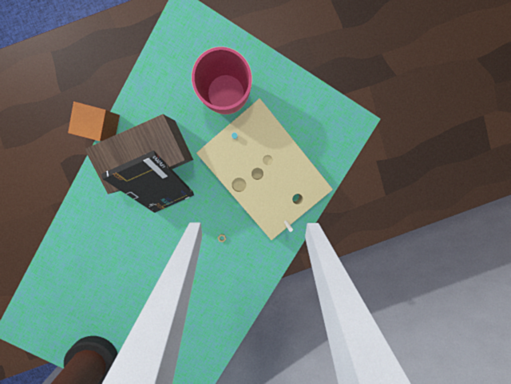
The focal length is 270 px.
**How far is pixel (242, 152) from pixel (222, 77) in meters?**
0.132 metres.

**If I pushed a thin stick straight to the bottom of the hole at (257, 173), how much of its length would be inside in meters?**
0.025 metres.

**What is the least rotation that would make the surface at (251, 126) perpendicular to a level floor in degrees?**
90°.

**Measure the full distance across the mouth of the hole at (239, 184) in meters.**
0.024 metres.

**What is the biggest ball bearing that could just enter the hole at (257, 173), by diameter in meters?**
0.020 metres.

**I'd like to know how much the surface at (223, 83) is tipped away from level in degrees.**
0°.

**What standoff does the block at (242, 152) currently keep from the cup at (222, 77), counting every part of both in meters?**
0.007 metres.

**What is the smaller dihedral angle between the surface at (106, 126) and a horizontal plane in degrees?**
89°.

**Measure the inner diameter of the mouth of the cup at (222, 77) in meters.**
0.074 metres.

